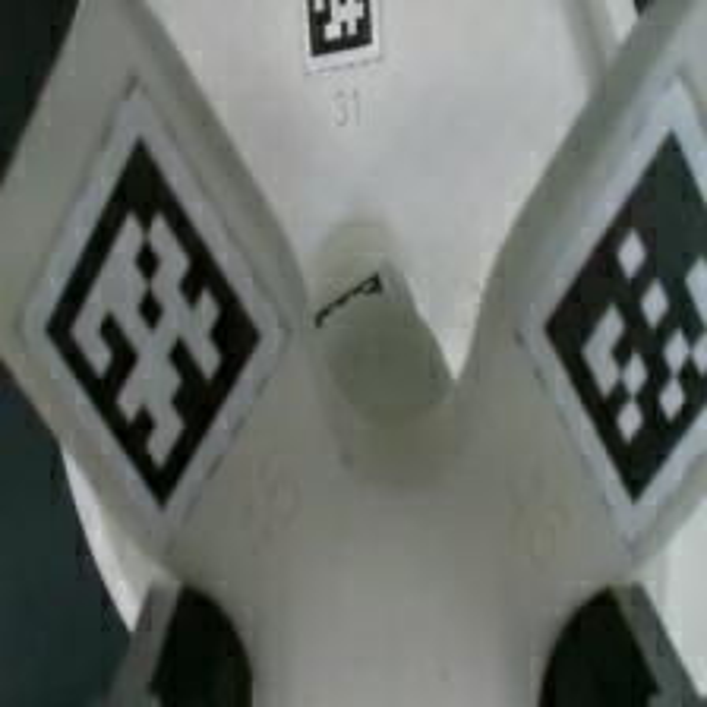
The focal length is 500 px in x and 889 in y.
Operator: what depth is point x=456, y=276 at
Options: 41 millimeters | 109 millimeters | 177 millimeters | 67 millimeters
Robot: 177 millimeters
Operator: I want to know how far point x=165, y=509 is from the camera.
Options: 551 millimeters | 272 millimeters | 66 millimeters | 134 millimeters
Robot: 66 millimeters
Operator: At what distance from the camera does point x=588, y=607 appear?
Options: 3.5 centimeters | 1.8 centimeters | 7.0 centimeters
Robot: 7.0 centimeters
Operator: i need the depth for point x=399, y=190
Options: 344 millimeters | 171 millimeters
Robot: 171 millimeters
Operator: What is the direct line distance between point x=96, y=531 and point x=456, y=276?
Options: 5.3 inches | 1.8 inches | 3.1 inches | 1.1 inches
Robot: 5.3 inches
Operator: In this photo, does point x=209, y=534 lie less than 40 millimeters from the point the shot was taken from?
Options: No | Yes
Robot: No
